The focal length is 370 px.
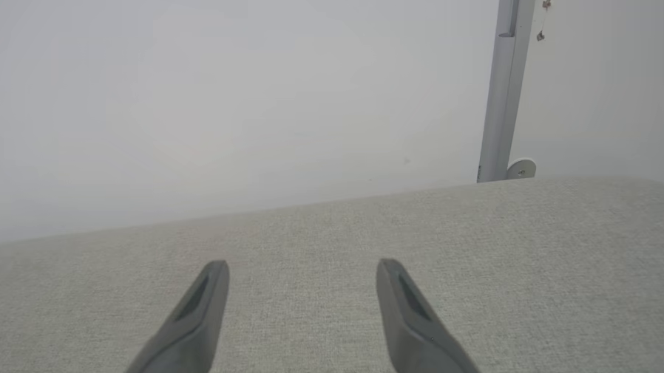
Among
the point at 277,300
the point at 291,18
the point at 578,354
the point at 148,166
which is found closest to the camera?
the point at 578,354

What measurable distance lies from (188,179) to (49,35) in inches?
9.72

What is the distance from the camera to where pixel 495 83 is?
0.525m

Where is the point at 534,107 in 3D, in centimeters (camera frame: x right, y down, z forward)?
(29.6, -11.5, 57.5)

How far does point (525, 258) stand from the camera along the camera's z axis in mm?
282

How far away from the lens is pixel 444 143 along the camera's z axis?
20.99 inches

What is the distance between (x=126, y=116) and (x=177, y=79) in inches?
3.65

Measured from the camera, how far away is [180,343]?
7.5cm

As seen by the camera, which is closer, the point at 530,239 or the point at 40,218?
the point at 530,239

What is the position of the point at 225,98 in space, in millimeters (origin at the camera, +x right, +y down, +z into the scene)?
(-141, -116, 480)

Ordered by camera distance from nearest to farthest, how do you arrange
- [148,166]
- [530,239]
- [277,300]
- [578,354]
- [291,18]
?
[578,354] < [277,300] < [530,239] < [291,18] < [148,166]

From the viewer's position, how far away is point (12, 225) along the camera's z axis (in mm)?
554

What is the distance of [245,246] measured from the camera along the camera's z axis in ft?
1.084

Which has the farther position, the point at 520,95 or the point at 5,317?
the point at 520,95

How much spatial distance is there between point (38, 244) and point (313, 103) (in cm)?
37.9

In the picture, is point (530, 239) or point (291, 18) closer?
point (530, 239)

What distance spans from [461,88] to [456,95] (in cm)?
1.1

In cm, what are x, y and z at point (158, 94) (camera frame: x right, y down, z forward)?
(-22.8, -12.2, 47.0)

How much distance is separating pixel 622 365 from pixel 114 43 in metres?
0.557

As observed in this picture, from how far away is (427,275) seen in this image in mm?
275

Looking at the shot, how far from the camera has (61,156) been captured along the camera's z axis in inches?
19.76

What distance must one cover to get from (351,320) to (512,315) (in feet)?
0.333

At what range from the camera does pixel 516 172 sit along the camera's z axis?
62.0 centimetres
